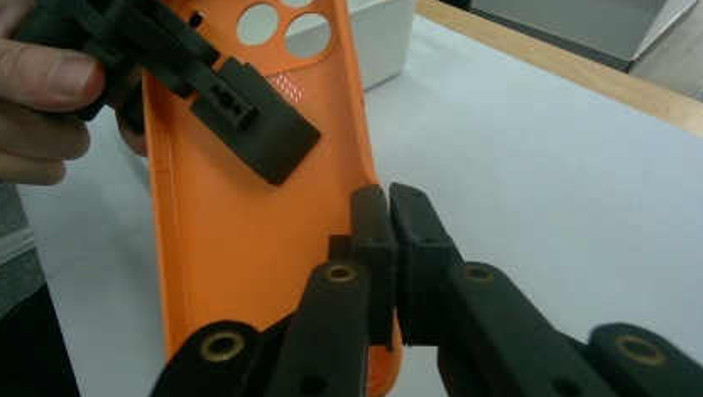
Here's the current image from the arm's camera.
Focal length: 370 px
How far is pixel x=397, y=174 from where the picture was taken? Answer in a sentence.
Answer:
The z-distance from the camera to pixel x=397, y=174 is 12.5 inches.
Checking: how far is pixel x=337, y=87 from my camera right now? Answer in a sentence.
Answer:
From the viewpoint of this photo, pixel x=337, y=87 is 5.9 inches away.
distance from camera to pixel x=467, y=161? Answer in a sentence.
Answer:
The distance between the lens and pixel x=467, y=161 is 12.8 inches.
In this picture, how far from the camera is pixel x=497, y=365? Answer in a sentence.
Answer:
The distance between the lens and pixel x=497, y=365 is 2.0 inches.
How far is pixel x=103, y=247 from me, looking through this camera? Answer in a sentence.
Answer:
The image puts pixel x=103, y=247 at a depth of 10.9 inches.
Check which of pixel x=561, y=304 and pixel x=252, y=81 is farther from the camera. Answer in a sentence.
Answer:
Of pixel x=561, y=304 and pixel x=252, y=81, the more remote from the camera is pixel x=561, y=304.
